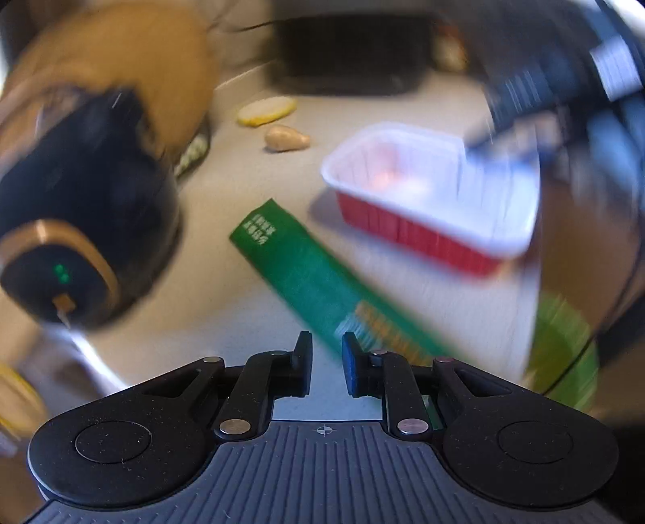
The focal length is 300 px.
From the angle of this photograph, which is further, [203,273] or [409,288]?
[203,273]

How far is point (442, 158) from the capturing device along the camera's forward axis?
25.7 cm

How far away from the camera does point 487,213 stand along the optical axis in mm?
260

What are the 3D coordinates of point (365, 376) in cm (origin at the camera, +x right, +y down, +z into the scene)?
(1.4, 3.9, 9.8)

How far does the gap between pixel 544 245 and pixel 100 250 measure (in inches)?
14.47

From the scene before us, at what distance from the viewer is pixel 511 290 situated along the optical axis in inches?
8.12

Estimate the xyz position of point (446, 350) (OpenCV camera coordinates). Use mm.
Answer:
(83, 59, 185)

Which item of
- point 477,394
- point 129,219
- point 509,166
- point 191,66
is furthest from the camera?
point 191,66

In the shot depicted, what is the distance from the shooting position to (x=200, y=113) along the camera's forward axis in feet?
1.247

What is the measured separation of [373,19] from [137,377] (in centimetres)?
55.3

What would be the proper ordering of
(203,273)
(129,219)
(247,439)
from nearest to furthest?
(247,439) → (129,219) → (203,273)

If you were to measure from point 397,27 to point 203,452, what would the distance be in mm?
542

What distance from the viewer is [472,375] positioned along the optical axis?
0.081 m

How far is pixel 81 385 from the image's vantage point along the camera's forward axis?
268mm

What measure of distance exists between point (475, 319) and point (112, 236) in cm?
27.1

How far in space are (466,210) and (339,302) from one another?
16.2 centimetres

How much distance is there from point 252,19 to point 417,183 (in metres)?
0.585

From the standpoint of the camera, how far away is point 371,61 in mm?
418

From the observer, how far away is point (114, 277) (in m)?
0.189

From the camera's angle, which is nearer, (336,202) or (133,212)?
(133,212)

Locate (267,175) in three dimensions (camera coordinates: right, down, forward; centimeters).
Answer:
(-6.7, -10.6, 34.9)

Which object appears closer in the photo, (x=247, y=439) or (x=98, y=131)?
(x=247, y=439)

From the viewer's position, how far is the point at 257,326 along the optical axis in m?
0.221
